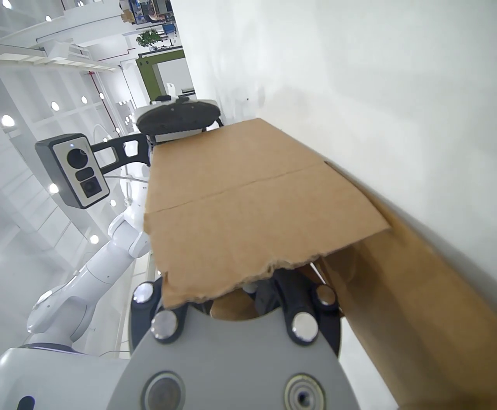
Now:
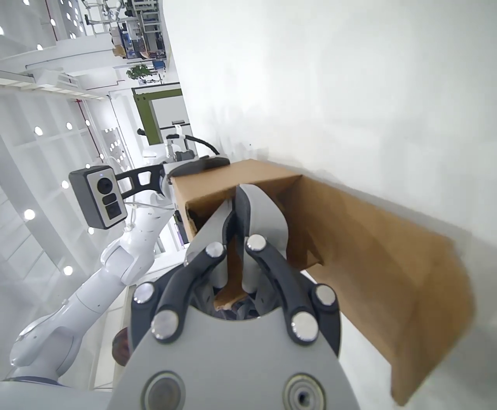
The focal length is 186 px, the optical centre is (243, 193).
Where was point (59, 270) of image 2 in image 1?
[87, 238]
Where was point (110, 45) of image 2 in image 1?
[118, 10]
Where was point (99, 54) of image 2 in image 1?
[108, 21]
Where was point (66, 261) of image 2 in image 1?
[92, 230]
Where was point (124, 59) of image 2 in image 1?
[133, 25]
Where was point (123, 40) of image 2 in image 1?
[131, 4]
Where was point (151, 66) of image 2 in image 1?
[161, 31]
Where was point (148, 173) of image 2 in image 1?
[135, 142]
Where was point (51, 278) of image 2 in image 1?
[79, 246]
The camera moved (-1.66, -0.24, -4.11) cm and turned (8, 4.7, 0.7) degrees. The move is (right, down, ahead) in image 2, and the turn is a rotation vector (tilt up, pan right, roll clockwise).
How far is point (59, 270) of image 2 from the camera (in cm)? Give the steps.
Same point in image 1: (87, 238)
Lens distortion: too large to triangulate
Estimated depth ≈ 390.2 cm
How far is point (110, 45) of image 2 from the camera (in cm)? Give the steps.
Same point in image 1: (118, 10)
Lens distortion: too large to triangulate
Estimated depth ≈ 421.9 cm
